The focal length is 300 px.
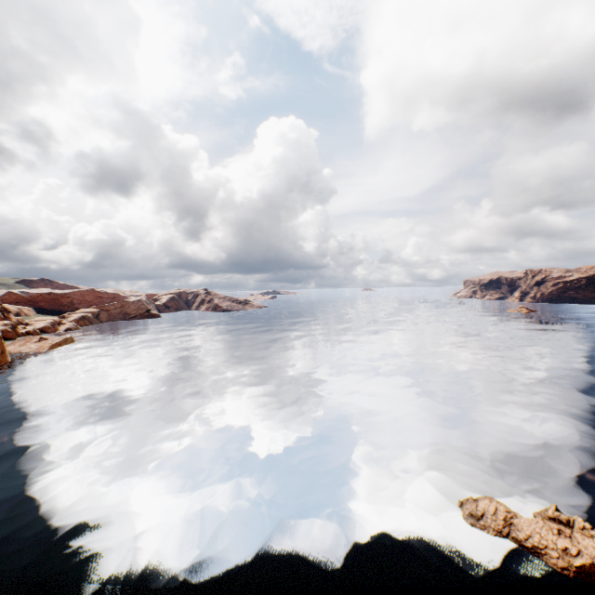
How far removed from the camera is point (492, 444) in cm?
2130

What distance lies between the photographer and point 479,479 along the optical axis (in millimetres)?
17703

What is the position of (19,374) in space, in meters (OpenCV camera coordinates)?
(-39.95, 11.01, 42.69)

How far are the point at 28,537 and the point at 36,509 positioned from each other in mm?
2228

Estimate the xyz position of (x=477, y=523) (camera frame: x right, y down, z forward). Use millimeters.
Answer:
(8673, 10915, 14344)

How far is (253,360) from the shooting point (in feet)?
153

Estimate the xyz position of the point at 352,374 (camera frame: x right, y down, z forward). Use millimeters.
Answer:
(7130, 9885, 38344)

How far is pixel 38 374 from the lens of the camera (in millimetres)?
42406

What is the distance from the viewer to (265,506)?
632 inches

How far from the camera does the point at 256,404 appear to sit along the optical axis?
96.7 ft

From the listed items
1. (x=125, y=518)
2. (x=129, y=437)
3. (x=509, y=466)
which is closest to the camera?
(x=125, y=518)

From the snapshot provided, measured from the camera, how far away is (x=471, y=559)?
41.5ft

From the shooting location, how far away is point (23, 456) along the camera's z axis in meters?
21.4

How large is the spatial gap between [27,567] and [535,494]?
82.0ft

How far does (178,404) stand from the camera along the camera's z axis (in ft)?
98.6

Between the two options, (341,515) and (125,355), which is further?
(125,355)

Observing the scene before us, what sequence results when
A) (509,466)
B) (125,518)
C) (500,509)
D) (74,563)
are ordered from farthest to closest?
(509,466), (125,518), (500,509), (74,563)

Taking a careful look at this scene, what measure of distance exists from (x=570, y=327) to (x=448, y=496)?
74.6m

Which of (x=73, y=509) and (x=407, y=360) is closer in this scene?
(x=73, y=509)

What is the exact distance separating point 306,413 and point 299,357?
2053 centimetres

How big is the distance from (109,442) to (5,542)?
29.7ft

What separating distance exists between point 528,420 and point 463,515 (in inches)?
573

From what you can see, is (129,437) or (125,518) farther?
(129,437)
